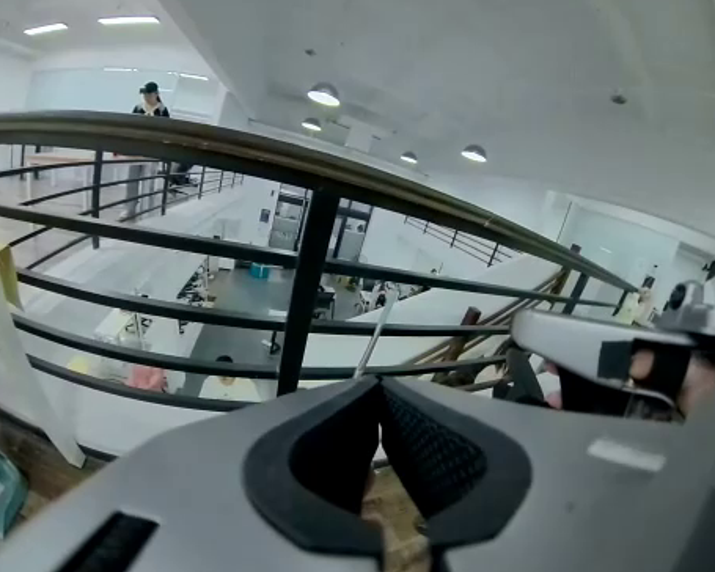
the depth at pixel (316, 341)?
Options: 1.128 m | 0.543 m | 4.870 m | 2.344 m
2.344 m

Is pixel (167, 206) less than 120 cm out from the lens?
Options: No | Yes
No

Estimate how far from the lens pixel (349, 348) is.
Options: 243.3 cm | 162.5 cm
243.3 cm

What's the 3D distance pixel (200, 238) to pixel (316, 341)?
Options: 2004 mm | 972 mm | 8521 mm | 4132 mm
2004 mm

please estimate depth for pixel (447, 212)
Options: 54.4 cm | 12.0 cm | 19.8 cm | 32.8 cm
54.4 cm

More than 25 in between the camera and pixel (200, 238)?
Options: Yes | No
No

